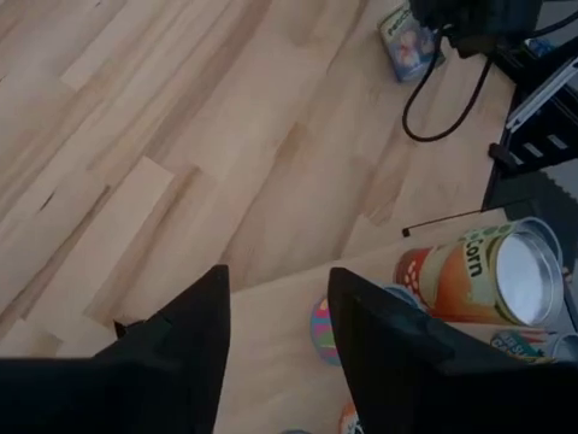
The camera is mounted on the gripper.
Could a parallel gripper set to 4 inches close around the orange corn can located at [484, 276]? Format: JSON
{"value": true}

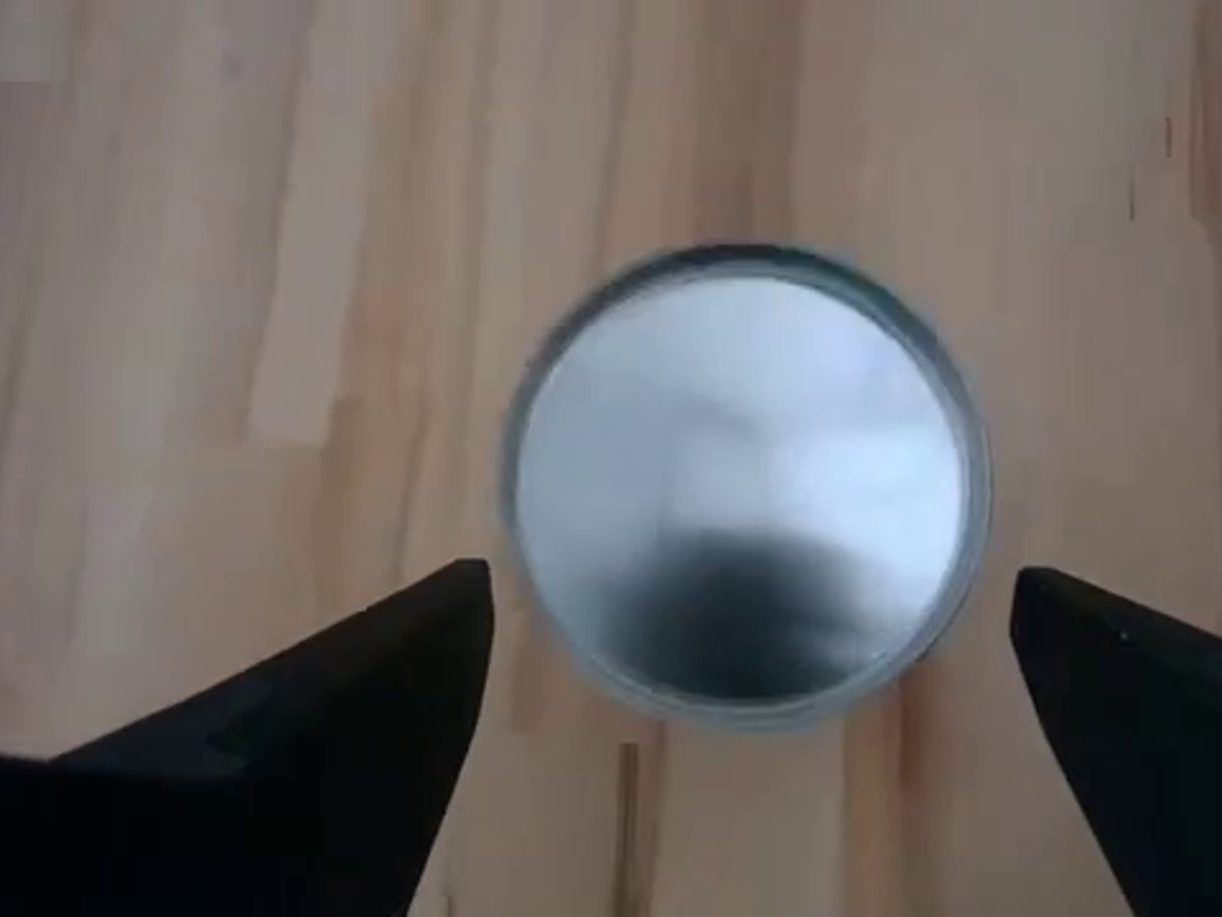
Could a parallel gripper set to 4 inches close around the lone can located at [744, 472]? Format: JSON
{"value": true}

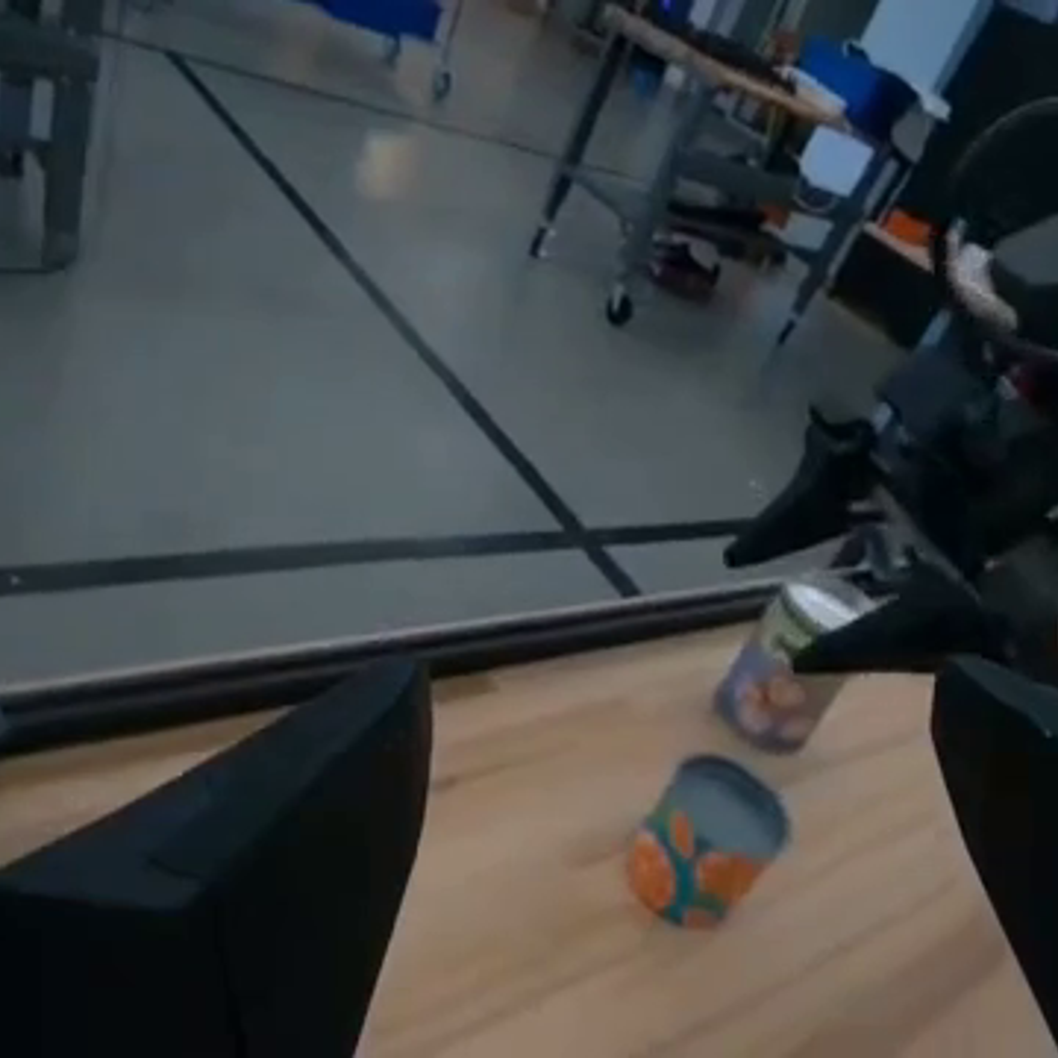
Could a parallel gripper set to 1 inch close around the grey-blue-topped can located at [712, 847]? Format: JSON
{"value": false}

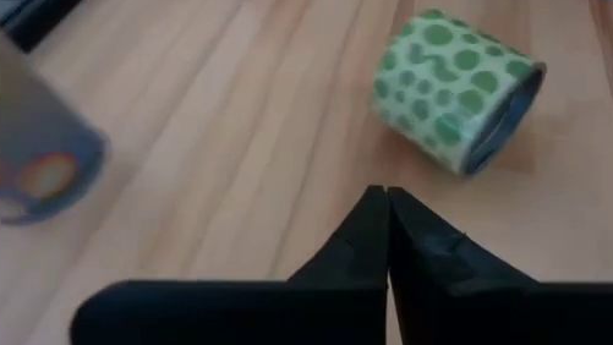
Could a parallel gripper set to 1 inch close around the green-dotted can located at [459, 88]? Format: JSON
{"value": false}

